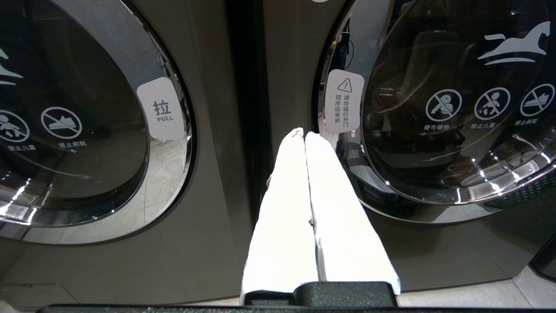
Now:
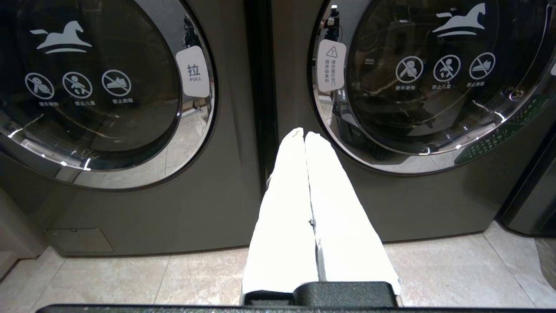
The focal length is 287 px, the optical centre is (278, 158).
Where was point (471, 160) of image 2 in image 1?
[512, 206]
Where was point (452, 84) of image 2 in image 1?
[497, 122]
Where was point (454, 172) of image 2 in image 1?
[487, 220]
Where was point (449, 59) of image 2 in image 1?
[496, 92]
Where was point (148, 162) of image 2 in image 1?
[115, 213]
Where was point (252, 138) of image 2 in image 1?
[242, 183]
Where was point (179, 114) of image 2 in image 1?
[147, 156]
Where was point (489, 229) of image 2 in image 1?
[520, 275]
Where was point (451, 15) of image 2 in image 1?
[505, 38]
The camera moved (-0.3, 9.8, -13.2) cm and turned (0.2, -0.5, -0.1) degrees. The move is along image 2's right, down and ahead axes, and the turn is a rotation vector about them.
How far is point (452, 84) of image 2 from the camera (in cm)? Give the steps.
In image 1: (497, 122)
Lens distortion: small
Corrected for the turn = (497, 122) rotated by (-0.2, 0.5, 0.1) degrees = (501, 123)
Shift in x = 501 − 452 = 49 px
Pixels from centre = 501 − 278 = 223 px
Depth = (focal length × move right − pixels from centre × move ahead) / shift = (287 × (-0.3) − 223 × (-13.2)) / 49 = (-86.1 − (-2943.6)) / 49 = 2857.5 / 49 = 58.3 cm
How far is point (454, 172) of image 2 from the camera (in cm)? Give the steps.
In image 1: (487, 220)
Lens distortion: small
Corrected for the turn = (487, 220) rotated by (-0.2, 0.5, 0.1) degrees = (491, 222)
Shift in y = 222 − 172 = 50 px
Pixels from centre = 222 − 158 = 64 px
Depth = (focal length × move down − pixels from centre × move ahead) / shift = (287 × 9.8 − 64 × (-13.2)) / 50 = (2812.6 − (-844.8)) / 50 = 3657.4 / 50 = 73.1 cm
